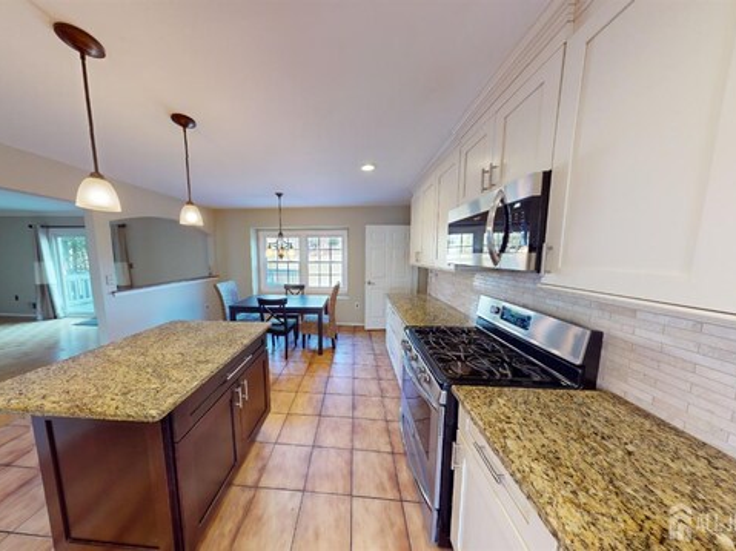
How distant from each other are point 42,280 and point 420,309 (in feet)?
25.1

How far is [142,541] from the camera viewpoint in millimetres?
1118

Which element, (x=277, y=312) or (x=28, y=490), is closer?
(x=28, y=490)

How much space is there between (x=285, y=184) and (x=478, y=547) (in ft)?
11.4

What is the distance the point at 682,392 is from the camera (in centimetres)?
102

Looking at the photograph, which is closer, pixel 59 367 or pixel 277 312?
pixel 59 367

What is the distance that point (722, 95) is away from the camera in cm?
68

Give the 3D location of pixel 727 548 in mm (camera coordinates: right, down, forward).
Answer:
(711, 553, 659)

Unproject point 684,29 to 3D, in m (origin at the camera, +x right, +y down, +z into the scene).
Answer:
(0.72, -0.58, 0.75)

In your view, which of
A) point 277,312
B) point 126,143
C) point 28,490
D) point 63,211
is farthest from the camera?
point 63,211

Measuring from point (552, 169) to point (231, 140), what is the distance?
2079mm

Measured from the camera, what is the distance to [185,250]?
4.96m

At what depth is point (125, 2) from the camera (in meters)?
0.92

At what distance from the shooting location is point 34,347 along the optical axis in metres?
3.72

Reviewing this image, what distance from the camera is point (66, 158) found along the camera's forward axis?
2.31 metres

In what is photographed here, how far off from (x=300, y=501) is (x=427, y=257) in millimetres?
2302

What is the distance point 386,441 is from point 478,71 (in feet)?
8.02

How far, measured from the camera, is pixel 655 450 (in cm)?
93

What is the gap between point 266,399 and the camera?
7.28 feet

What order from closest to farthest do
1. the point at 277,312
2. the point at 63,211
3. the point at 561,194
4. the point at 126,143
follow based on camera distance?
the point at 561,194
the point at 126,143
the point at 277,312
the point at 63,211

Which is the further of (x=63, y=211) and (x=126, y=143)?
(x=63, y=211)

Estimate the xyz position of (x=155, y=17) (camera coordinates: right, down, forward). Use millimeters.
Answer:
(-829, -990, 984)

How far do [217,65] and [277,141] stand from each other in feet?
2.89
